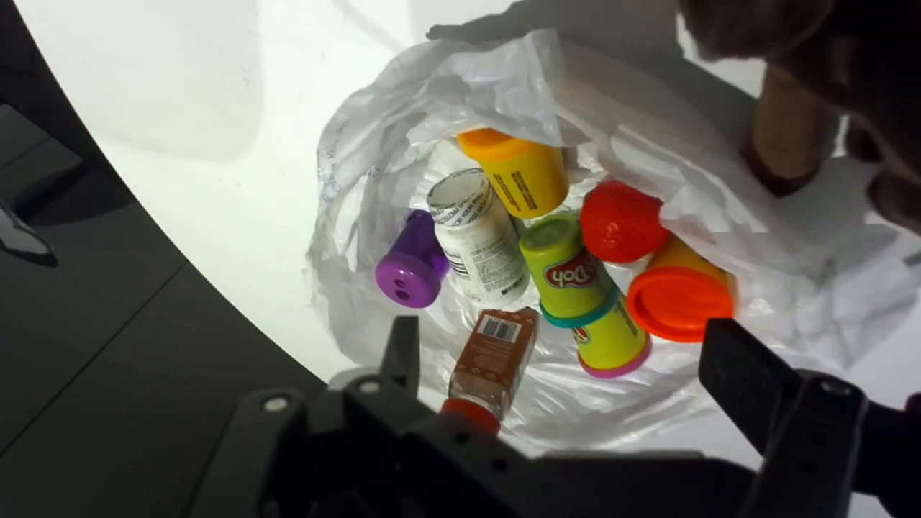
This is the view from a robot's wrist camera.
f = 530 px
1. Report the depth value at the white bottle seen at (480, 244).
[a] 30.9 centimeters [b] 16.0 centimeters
[a] 30.9 centimeters
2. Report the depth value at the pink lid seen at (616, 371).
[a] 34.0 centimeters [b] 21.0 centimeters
[a] 34.0 centimeters
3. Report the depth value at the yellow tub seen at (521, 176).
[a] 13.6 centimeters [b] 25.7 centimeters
[b] 25.7 centimeters
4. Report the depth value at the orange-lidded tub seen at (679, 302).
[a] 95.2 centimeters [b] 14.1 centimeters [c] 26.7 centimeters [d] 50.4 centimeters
[c] 26.7 centimeters
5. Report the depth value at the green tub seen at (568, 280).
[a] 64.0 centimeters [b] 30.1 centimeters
[b] 30.1 centimeters
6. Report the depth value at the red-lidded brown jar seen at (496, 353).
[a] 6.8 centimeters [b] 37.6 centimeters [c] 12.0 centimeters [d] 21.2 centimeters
[b] 37.6 centimeters
